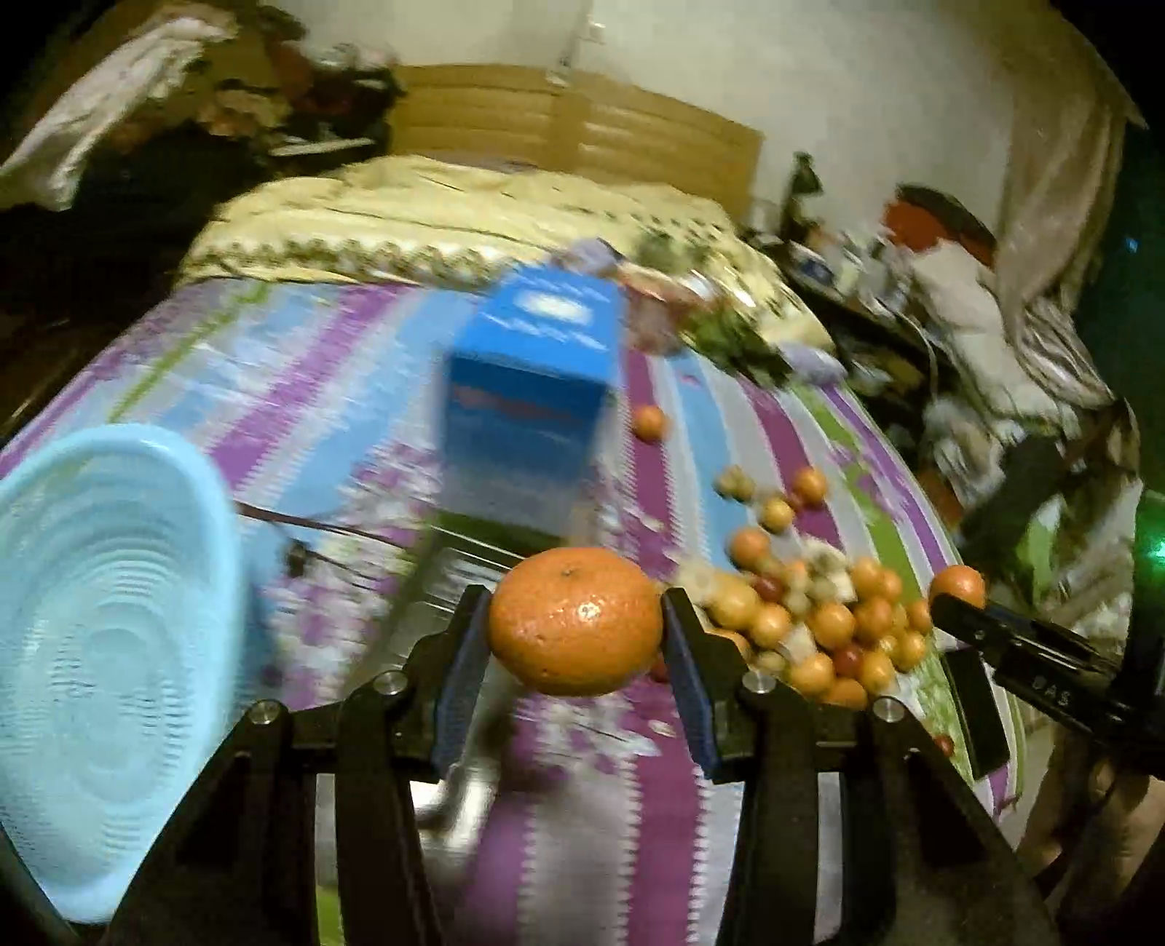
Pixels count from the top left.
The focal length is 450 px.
Operator: How far is the brown round fruit near <576, 618> to the blue box near <531, 369>, in millimetres? A rough figure will do. Answer in JSON.
Robot: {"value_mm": 123}
Operator: Figure out whether the brown round fruit near <576, 618> or the blue box is nearer the camera. Answer in JSON.
Robot: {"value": "brown round fruit"}
Operator: Does a 94 millimeters opening suffice to grasp the blue box across its width? Answer in JSON.
Robot: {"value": true}
